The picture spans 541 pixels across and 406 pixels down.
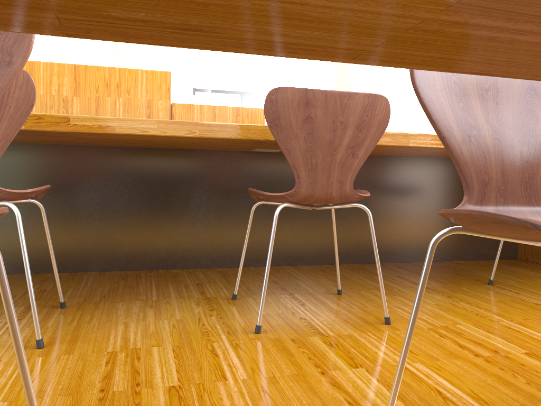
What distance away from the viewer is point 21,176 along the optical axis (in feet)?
6.49

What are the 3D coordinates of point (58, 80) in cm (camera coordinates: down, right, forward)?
(-58, -100, 221)

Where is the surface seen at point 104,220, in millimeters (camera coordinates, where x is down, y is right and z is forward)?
(76, -737, 2079)

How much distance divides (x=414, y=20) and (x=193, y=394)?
0.84m

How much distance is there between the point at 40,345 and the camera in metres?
1.17

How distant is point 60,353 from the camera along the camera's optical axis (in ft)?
3.76

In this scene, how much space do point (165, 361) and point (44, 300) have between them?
73 centimetres

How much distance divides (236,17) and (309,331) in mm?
1137

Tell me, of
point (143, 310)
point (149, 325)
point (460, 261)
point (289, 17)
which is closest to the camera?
point (289, 17)

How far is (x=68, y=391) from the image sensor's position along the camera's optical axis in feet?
3.11

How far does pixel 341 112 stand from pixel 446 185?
4.62 ft

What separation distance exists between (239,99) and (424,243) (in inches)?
196

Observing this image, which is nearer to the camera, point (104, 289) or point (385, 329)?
point (385, 329)

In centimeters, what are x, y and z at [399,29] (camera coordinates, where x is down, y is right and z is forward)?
(-13, 10, 35)

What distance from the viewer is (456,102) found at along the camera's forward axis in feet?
2.69

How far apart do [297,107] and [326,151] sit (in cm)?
15

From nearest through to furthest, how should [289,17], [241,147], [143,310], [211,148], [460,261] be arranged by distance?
[289,17] → [143,310] → [241,147] → [211,148] → [460,261]

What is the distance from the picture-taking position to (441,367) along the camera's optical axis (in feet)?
3.65

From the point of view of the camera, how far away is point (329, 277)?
2.08m

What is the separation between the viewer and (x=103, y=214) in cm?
208

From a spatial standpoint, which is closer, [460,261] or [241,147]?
[241,147]

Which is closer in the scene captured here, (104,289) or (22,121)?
(22,121)

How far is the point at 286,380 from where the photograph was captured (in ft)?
3.35
